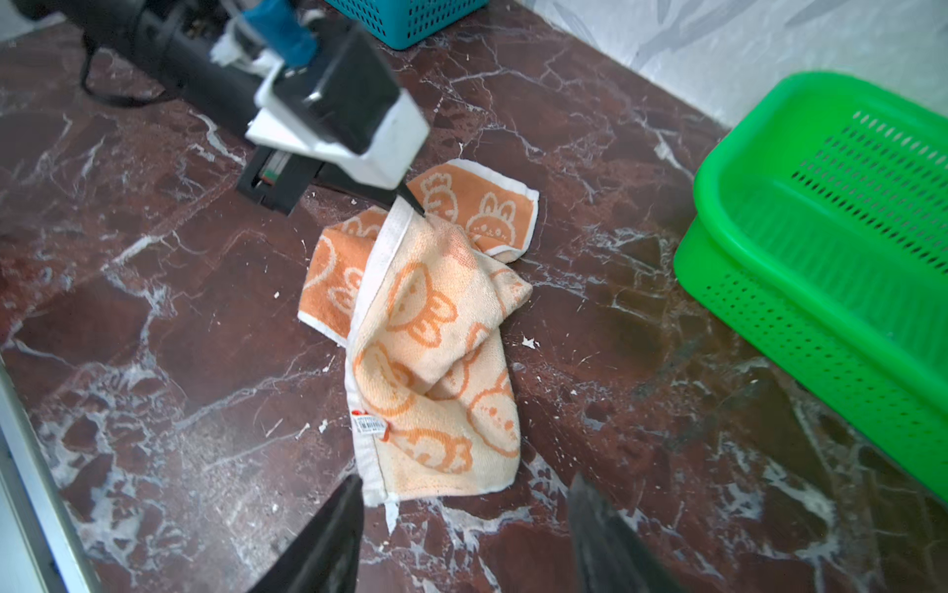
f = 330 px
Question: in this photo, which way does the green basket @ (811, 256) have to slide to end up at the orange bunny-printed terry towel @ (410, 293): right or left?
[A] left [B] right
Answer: A

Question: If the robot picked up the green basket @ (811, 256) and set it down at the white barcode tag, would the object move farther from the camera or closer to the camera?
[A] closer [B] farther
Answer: A

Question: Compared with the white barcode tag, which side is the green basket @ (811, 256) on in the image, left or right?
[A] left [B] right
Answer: B

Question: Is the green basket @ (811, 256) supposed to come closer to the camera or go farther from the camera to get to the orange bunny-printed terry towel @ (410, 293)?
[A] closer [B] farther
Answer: A

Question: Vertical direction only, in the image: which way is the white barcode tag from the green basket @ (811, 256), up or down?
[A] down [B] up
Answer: A

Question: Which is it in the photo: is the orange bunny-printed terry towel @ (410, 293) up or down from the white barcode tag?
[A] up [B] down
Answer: A

